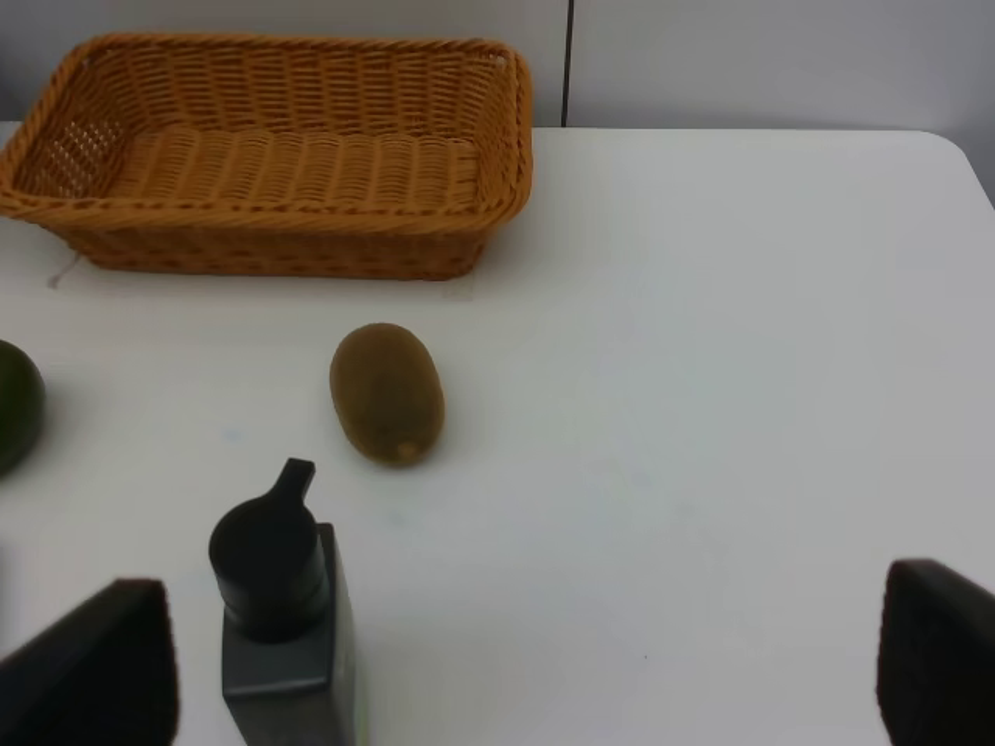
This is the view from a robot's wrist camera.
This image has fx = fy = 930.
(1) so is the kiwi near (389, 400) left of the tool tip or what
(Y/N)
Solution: Y.
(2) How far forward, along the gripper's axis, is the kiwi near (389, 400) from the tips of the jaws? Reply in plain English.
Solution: Around 30.7 centimetres to go.
